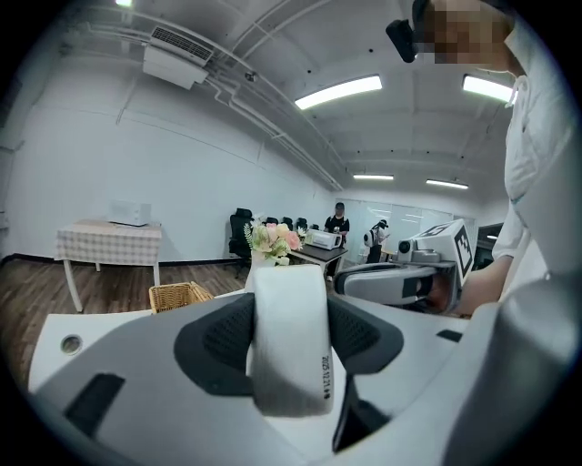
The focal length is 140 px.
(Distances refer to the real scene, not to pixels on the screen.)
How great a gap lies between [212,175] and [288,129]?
211.2cm

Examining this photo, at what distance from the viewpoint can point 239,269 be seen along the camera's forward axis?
7.989 ft

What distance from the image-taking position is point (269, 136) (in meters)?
2.797

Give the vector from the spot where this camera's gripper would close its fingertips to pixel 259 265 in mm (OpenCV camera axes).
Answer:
(-94, 41, 249)

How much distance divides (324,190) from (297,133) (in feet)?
8.087

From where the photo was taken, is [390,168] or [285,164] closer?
[285,164]

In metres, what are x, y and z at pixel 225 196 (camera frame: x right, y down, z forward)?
(-1.234, -0.636, 2.369)

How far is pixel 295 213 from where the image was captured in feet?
13.154

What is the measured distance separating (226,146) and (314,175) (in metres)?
2.995

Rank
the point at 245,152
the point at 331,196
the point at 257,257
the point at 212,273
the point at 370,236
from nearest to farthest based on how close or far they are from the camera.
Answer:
the point at 257,257 < the point at 212,273 < the point at 245,152 < the point at 370,236 < the point at 331,196

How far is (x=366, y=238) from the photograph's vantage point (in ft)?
11.137

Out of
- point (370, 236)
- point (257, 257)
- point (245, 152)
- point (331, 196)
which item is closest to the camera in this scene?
point (257, 257)

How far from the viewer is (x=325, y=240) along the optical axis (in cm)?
204.5

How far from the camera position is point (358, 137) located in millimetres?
3174

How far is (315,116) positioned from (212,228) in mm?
3434

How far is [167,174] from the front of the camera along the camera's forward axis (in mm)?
1561

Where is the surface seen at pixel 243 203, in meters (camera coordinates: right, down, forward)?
(-0.985, -0.550, 2.688)

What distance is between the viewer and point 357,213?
16.287 ft

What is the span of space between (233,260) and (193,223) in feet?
3.669

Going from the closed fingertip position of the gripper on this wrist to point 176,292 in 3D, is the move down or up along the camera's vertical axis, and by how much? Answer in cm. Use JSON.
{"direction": "down", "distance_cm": 14.1}

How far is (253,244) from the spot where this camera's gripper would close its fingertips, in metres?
0.271

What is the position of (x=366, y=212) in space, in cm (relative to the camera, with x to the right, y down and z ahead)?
(282.1, -67.0, 475.9)

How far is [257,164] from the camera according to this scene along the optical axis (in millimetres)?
2749

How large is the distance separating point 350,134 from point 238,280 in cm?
435.0

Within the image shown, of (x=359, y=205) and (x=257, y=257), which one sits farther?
(x=359, y=205)

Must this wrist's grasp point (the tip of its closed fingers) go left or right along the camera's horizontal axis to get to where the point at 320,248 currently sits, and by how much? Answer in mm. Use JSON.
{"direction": "right", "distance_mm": 445}
